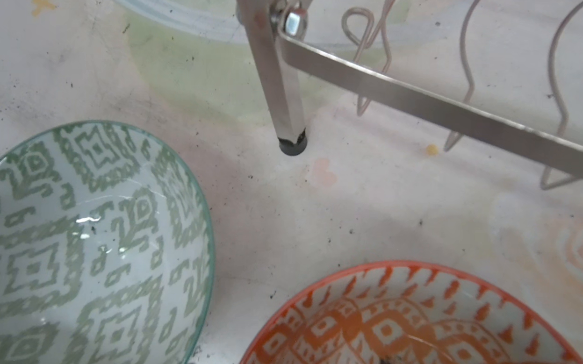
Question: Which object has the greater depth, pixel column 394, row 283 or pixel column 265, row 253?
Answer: Between pixel column 265, row 253 and pixel column 394, row 283, the one that lies farther from the camera is pixel column 265, row 253.

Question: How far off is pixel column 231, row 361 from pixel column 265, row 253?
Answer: The distance of pixel column 265, row 253 from pixel column 231, row 361 is about 2.1 in.

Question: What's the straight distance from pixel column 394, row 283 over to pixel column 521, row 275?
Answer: Straight-line distance, pixel column 394, row 283 to pixel column 521, row 275: 3.3 in.

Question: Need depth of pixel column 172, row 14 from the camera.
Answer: From the viewpoint of this photo, pixel column 172, row 14 is 8.9 in away.

